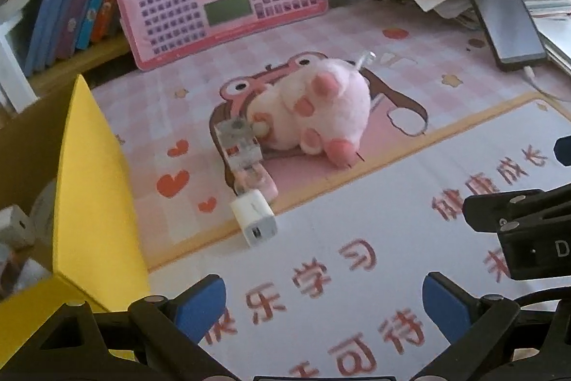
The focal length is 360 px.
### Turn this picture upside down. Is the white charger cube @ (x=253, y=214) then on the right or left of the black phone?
Right

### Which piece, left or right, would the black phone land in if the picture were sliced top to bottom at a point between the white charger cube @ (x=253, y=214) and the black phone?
Right

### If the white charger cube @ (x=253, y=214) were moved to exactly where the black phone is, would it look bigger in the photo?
No

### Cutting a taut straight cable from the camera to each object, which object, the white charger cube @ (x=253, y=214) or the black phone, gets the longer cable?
The black phone

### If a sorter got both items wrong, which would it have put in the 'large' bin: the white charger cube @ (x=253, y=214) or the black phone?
The white charger cube

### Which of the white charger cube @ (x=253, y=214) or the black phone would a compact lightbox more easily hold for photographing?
The white charger cube

